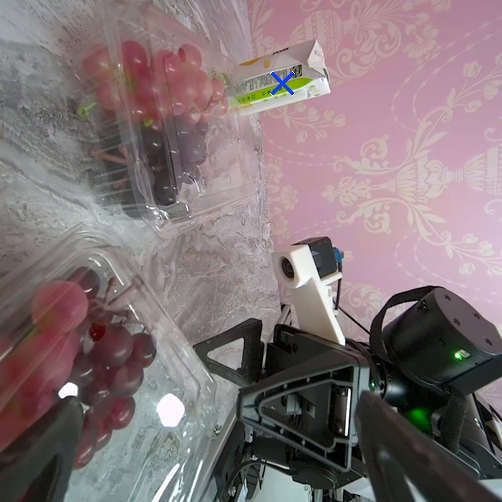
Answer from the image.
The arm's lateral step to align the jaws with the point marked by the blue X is 2.8 inches right.
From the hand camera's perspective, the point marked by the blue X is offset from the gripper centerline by 3.9 inches up.
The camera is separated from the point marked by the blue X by 12.6 inches.
